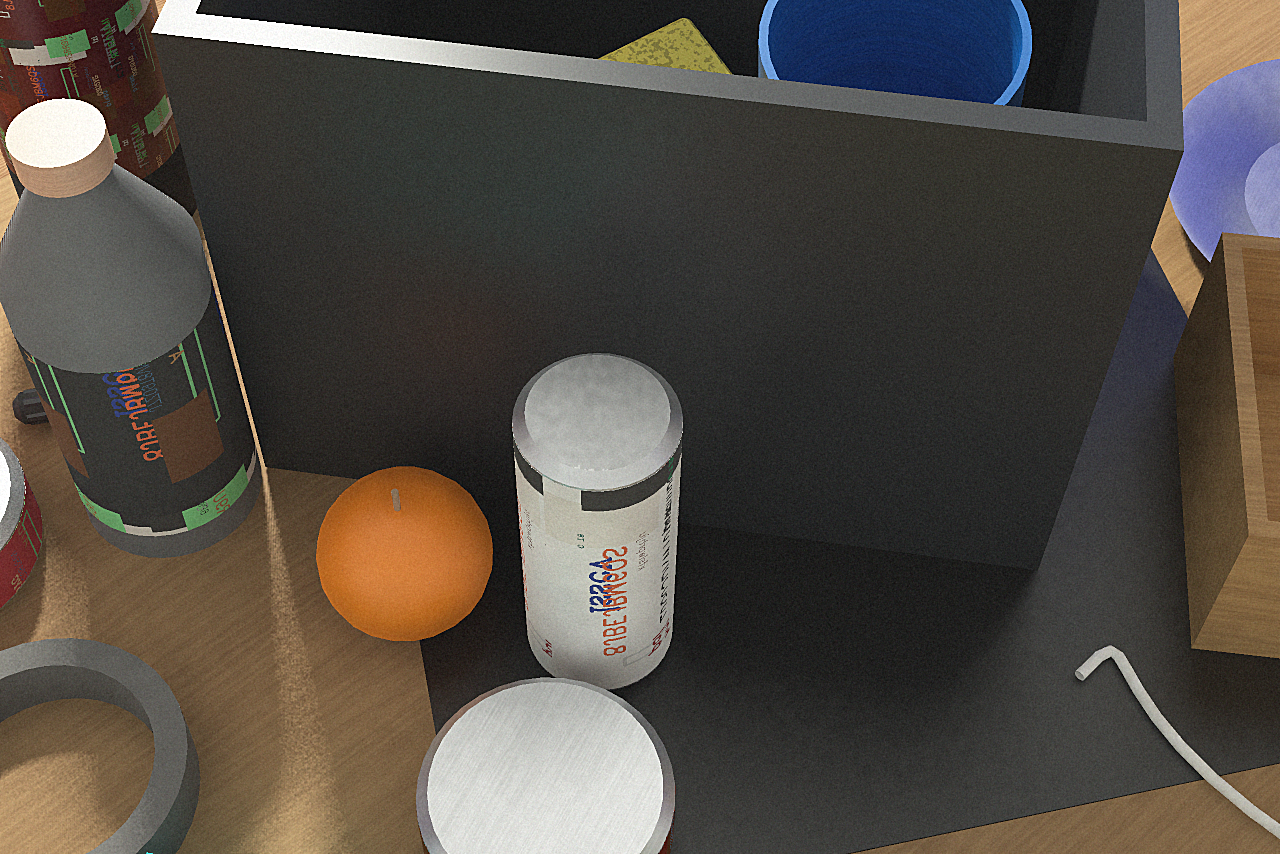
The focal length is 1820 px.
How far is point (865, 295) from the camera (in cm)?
58.1
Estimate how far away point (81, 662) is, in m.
0.634
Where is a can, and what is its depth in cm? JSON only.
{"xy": [598, 516], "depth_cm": 56.2}
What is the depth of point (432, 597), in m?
0.630
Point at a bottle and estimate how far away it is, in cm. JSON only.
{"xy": [124, 340], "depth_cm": 58.9}
